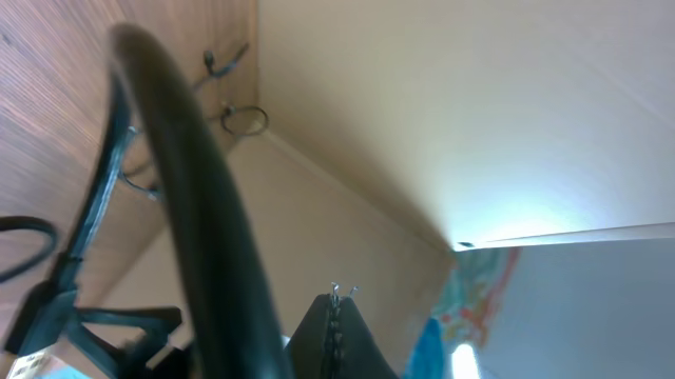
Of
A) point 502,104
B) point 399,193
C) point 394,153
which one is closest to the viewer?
point 502,104

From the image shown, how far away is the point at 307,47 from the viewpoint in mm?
636

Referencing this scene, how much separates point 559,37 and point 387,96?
11.59 inches

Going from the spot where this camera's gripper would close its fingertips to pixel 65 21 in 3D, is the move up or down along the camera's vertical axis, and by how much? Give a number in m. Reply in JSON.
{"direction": "up", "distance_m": 0.190}

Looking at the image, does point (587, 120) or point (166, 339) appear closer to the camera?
point (166, 339)

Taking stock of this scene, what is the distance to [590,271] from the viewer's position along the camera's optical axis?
2094 millimetres

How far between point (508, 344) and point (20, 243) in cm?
248.2

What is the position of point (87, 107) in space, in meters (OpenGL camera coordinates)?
(-0.297, 0.098, -0.400)

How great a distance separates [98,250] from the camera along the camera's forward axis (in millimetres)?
655

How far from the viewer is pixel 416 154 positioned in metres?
0.728

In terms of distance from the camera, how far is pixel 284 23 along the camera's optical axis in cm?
61.4

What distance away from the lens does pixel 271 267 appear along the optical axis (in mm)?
957

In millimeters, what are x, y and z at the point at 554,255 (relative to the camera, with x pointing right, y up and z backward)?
(1480, -444, -2323)

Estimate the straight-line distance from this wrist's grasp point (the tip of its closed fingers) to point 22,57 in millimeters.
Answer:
374

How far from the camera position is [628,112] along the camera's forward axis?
0.400 metres

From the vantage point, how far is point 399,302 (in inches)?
39.64

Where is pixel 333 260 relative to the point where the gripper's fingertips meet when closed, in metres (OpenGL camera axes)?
(-0.012, -0.170, -0.899)

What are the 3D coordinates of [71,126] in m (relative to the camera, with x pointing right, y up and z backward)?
(-0.314, 0.075, -0.398)

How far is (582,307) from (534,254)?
50.1 centimetres

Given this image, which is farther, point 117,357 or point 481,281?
point 481,281

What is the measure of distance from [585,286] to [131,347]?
249.1 cm

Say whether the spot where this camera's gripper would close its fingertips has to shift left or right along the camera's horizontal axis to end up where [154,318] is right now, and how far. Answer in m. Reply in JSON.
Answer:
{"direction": "left", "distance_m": 0.142}

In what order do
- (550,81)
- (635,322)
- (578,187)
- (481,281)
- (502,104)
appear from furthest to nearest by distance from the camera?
(481,281) → (635,322) → (578,187) → (502,104) → (550,81)

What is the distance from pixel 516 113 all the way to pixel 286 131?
2.188 feet

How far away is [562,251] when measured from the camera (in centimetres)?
229.5

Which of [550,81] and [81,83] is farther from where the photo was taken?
[550,81]

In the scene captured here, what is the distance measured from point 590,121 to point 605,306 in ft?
6.718
